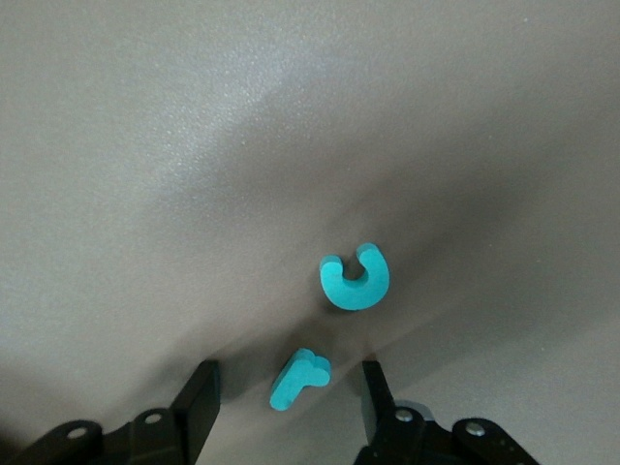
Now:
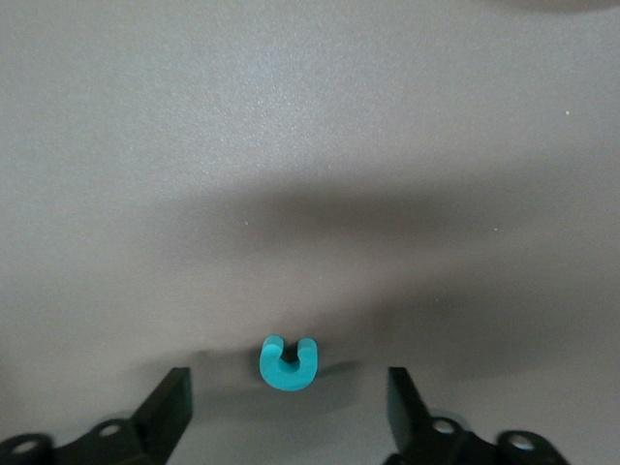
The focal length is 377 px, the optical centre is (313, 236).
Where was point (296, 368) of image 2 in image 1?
[365, 280]
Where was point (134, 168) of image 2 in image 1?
[104, 136]
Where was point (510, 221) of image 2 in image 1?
[538, 3]
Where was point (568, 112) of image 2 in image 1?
out of view
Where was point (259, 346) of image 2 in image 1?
[315, 274]
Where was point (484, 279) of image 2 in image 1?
[535, 88]
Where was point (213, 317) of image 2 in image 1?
[254, 262]
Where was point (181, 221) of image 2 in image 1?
[176, 172]
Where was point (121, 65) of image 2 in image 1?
[39, 28]
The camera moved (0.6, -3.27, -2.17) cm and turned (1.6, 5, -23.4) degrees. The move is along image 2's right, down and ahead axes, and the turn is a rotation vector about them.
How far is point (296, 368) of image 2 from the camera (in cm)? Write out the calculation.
Same point in image 1: (365, 280)
Lens distortion: small
Without the rotation = (365, 280) rotated by (-1.6, -5, 23.4) degrees = (309, 301)
Disparity in y = 301 - 368 = -67 px
Pixels from centre = 301 - 236 = 65 px
Depth = (focal length * move down - pixels from centre * move ahead) / disparity = (377 * (-3.27) - 65 * (-2.17)) / (-67) = (-1232.79 - (-141.05)) / (-67) = -1091.74 / (-67) = 16.3 cm
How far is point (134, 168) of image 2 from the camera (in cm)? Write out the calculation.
Same point in image 1: (104, 136)
Lens distortion: small
Without the rotation = (104, 136) rotated by (-1.6, -5, 23.4) degrees = (120, 58)
Disparity in y = 58 - 168 = -110 px
Pixels from centre = 58 - 236 = -178 px
Depth = (focal length * move down - pixels from centre * move ahead) / disparity = (377 * (-3.27) - (-178) * (-2.17)) / (-110) = (-1232.79 - 386.26) / (-110) = -1619.05 / (-110) = 14.7 cm
